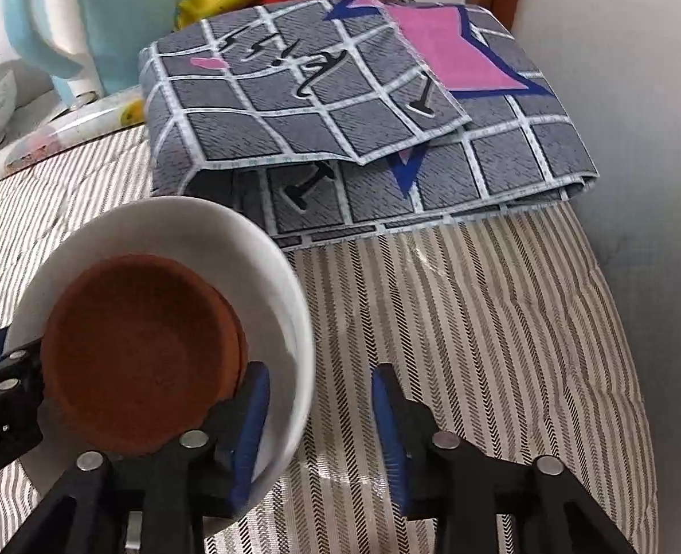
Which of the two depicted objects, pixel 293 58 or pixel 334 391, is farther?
pixel 293 58

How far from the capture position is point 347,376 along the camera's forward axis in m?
0.148

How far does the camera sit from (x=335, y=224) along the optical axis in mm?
178

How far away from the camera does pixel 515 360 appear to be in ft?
0.496

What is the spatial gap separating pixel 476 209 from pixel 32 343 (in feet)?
0.742

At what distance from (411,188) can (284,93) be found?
8.9cm

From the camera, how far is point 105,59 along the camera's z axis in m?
0.204

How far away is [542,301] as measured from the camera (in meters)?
0.167

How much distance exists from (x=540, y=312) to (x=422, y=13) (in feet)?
0.680

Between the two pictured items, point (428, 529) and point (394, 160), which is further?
point (394, 160)

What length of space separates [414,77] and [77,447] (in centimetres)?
24.4

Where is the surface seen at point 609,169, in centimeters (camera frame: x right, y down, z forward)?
(26.7, -10.6, 26.1)

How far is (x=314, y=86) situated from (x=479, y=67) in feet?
0.348

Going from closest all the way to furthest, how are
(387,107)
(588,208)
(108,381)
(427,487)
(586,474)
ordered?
(427,487) < (108,381) < (586,474) < (387,107) < (588,208)

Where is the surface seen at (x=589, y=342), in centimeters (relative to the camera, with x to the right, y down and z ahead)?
(13.6, 3.5, 15.5)

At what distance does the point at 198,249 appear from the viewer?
0.126 metres

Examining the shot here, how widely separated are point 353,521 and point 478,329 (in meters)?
0.104

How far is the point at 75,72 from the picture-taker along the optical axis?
189 mm

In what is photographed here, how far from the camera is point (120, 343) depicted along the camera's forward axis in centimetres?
10.8

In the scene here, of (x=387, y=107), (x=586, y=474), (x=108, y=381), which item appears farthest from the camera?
(x=387, y=107)

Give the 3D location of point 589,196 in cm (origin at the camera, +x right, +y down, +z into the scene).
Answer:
(26.6, -8.6, 30.0)

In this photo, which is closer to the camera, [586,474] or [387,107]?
[586,474]

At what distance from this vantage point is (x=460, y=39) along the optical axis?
0.186 m
